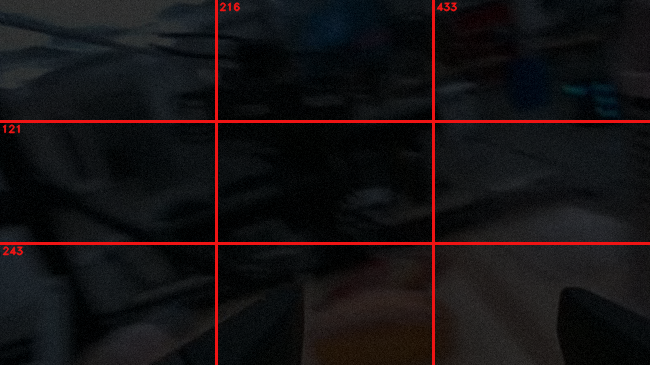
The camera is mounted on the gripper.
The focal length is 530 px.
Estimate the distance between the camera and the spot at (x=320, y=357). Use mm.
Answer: 480
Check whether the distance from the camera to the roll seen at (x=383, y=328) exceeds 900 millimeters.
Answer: no
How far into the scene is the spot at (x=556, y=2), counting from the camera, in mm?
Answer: 4688
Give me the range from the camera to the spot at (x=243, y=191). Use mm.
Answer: 1187
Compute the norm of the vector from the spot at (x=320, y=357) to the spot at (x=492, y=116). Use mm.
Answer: 4697
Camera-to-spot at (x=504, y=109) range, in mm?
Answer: 4832
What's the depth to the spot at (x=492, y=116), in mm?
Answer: 4839
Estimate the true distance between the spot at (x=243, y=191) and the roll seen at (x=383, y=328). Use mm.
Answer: 779
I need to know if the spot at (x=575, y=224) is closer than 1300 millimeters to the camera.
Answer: yes
